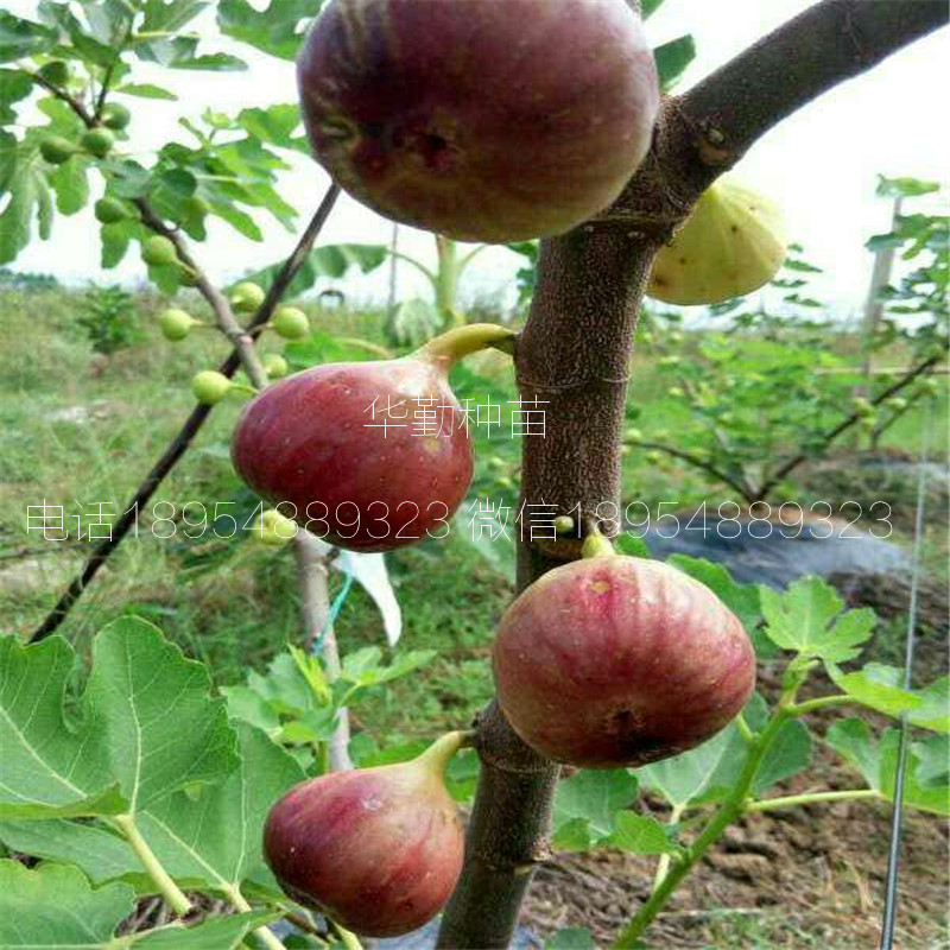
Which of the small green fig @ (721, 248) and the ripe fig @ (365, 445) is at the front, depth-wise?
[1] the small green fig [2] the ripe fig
2
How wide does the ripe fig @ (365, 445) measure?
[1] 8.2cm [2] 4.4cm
2
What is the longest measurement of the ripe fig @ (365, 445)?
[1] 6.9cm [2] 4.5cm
1
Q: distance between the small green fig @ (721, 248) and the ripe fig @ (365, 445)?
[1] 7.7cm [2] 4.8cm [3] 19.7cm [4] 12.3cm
4
